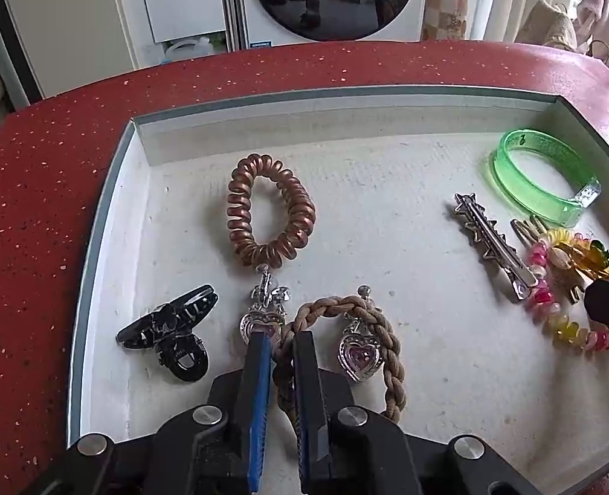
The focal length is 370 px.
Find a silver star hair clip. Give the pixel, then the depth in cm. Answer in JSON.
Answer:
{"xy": [494, 245], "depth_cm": 15.9}

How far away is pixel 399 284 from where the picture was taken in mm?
156

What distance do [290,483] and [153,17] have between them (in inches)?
45.90

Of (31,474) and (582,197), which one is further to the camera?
(582,197)

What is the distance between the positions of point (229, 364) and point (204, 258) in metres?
0.05

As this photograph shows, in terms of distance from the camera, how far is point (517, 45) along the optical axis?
0.34 meters

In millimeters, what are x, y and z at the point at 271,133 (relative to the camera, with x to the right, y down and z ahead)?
(-18, -65, 204)

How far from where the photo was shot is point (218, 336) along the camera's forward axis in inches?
5.64

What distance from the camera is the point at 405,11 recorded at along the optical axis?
3.233ft

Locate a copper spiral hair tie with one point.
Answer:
(270, 211)

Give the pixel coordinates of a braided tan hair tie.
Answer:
[385, 347]

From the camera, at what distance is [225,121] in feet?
0.64

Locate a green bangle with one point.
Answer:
(542, 181)

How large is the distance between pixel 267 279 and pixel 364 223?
0.06 meters

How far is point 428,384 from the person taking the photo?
130 mm

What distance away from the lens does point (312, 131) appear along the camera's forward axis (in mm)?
208

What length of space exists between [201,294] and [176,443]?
77mm

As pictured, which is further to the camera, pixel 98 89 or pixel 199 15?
pixel 199 15

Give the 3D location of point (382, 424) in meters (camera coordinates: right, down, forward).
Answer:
(0.018, 0.039, 0.076)

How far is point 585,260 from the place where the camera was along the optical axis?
14.4 centimetres

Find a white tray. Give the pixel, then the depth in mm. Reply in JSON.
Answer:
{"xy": [110, 221], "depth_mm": 147}

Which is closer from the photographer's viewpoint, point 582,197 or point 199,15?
point 582,197
